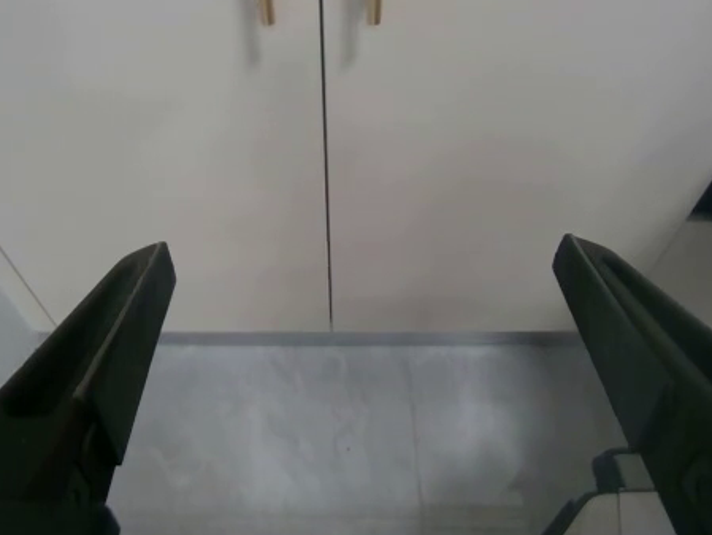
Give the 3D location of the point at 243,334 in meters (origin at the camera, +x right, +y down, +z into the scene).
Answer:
(-0.177, 0.104, 0.794)

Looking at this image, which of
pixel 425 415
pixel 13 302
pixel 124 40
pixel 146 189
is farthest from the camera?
pixel 425 415

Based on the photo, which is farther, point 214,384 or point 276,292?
point 214,384

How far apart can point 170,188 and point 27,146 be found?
0.435ft

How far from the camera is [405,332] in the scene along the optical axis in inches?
30.82

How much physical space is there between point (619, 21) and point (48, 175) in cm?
52.4

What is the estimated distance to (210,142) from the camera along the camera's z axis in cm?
47.6

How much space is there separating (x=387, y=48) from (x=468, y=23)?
0.213ft

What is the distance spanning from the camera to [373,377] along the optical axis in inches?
30.93

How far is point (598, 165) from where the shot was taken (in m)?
0.527

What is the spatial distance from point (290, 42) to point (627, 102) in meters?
0.302

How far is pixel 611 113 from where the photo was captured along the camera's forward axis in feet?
1.583

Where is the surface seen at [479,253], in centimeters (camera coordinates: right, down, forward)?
(14.3, -1.7, 61.5)

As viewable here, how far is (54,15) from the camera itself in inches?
15.04

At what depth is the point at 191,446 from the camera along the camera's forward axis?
696mm

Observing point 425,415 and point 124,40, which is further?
point 425,415

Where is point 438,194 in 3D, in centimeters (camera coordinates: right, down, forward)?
(8.3, -7.5, 54.1)

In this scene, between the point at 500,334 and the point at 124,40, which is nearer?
the point at 124,40

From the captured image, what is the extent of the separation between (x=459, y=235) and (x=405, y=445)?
31.4 centimetres

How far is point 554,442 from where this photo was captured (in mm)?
733

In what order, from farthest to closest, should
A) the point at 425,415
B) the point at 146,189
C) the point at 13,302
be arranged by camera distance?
the point at 425,415 > the point at 13,302 > the point at 146,189

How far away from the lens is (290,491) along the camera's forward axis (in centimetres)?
66.9

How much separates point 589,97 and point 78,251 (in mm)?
547
